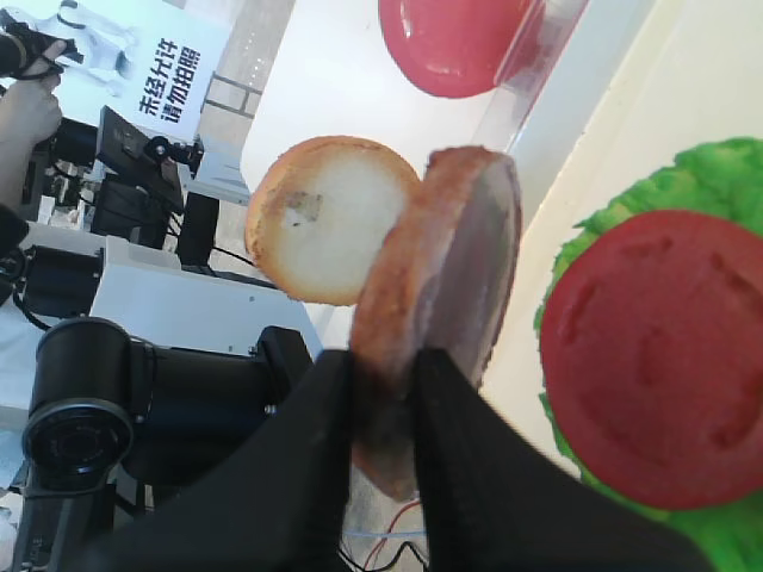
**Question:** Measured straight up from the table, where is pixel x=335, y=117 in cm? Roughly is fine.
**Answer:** 0 cm

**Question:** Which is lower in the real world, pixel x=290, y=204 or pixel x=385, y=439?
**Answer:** pixel x=290, y=204

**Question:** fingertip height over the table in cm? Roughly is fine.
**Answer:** 12 cm

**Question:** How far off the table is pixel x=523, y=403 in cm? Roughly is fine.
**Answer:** 0 cm

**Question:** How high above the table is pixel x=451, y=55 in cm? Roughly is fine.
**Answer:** 5 cm

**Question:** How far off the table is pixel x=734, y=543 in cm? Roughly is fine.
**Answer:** 3 cm

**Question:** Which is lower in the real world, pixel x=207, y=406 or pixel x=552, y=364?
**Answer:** pixel x=552, y=364

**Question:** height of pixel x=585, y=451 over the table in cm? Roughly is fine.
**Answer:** 3 cm

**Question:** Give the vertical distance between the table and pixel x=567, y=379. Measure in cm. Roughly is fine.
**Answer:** 3 cm

